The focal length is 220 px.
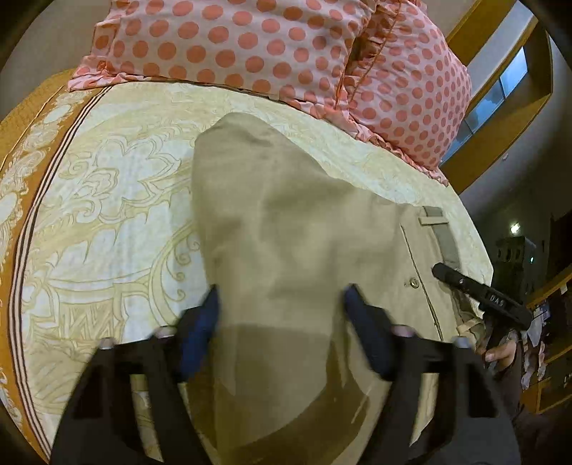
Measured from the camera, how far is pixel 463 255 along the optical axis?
1.147 feet

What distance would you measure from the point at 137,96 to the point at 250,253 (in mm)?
256

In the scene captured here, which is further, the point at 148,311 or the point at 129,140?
the point at 129,140

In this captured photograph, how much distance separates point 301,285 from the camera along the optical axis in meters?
0.12

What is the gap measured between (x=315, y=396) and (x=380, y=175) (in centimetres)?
32.1

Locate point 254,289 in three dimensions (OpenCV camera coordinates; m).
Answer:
(-0.016, 0.029, 0.111)

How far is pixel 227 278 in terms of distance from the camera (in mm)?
112

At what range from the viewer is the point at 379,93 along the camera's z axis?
0.36m

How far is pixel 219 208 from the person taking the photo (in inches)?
5.05

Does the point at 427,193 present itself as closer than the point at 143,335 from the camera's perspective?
No

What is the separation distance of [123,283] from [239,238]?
0.08 m

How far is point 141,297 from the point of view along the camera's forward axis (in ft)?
0.33

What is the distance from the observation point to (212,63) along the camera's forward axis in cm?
22.9

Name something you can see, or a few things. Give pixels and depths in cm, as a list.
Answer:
- bedspread (107, 200): 11.7 cm
- khaki pants (296, 229): 14.6 cm

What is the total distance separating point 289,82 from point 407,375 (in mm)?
374

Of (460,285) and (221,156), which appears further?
(460,285)

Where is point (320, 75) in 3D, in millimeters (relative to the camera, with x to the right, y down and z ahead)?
(60, -271, 299)

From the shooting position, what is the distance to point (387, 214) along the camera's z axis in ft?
0.74
